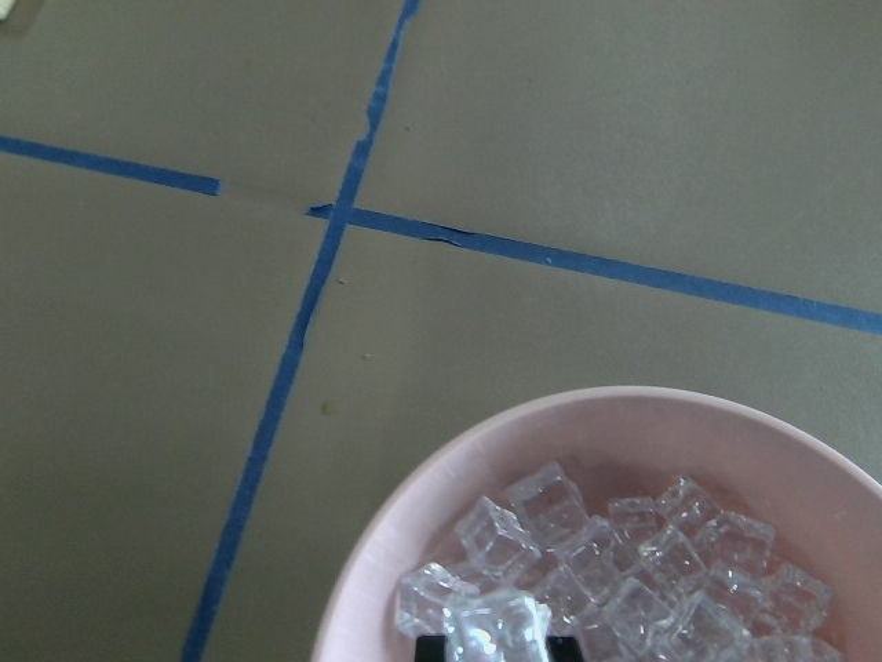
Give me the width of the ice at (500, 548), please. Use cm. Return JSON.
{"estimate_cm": 3.0}
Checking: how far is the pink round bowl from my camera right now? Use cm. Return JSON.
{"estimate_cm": 23.1}
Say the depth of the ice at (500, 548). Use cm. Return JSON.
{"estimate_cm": 25.1}
